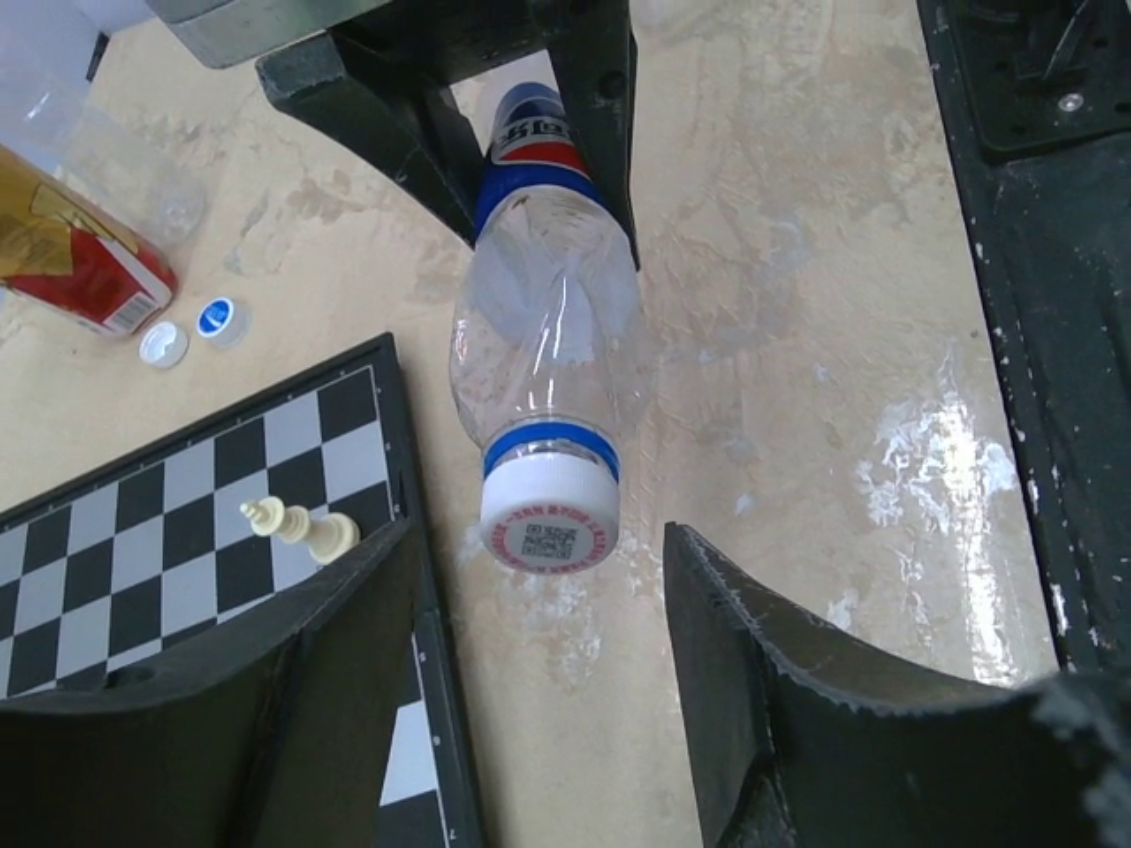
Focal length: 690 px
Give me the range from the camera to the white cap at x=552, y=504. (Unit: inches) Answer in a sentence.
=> The z-distance from the camera to the white cap at x=552, y=504 is 5.4 in.
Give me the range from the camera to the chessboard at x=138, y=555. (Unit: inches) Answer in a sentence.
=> The z-distance from the camera to the chessboard at x=138, y=555 is 14.9 in.
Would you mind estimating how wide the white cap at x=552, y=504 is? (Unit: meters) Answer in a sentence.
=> A grasp on the white cap at x=552, y=504 requires a jaw opening of about 0.028 m.
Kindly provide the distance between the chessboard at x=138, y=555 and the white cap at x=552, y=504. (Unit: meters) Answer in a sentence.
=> The estimated distance from the white cap at x=552, y=504 to the chessboard at x=138, y=555 is 0.344 m.
